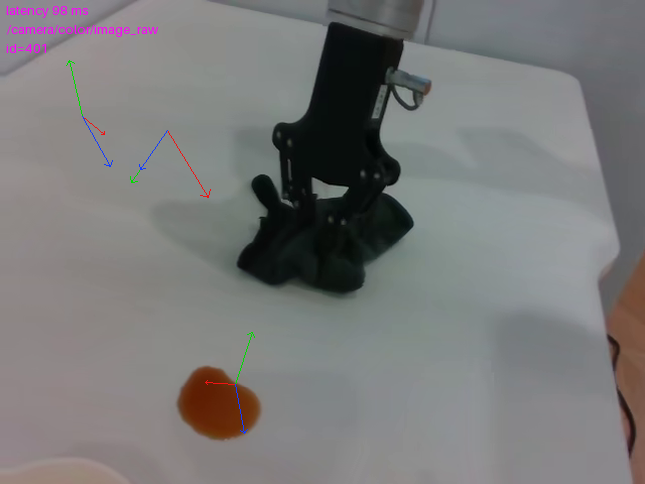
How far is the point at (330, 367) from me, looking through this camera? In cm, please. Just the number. 37.2
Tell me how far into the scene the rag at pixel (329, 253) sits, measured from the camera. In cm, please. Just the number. 42.0
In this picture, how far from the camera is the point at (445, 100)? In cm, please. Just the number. 70.4
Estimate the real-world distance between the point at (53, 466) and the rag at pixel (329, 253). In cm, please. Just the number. 20.7
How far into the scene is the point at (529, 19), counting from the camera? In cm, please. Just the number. 79.8
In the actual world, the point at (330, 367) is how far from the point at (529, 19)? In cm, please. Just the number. 62.0
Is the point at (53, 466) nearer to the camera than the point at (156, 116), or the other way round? point at (53, 466)
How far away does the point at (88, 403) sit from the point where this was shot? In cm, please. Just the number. 33.2
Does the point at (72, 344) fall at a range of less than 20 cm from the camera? No.
